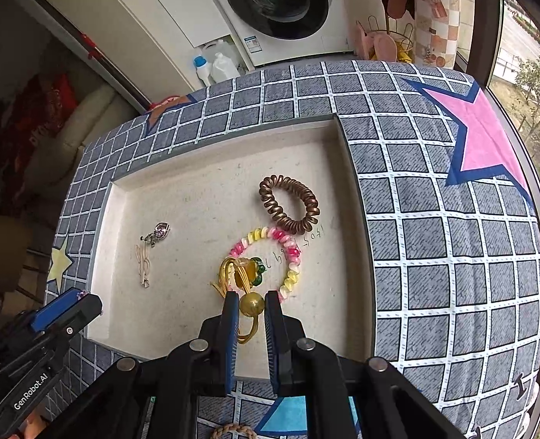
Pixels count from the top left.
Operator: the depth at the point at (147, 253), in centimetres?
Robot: approx. 23.7 centimetres
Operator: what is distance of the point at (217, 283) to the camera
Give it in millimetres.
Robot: approx. 199 millimetres
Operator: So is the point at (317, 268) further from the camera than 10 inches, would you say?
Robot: no
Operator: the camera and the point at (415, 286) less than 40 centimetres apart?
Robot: yes
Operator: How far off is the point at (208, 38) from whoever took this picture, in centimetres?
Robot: approx. 101.1 centimetres
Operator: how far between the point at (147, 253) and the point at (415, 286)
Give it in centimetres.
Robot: approx. 26.2 centimetres
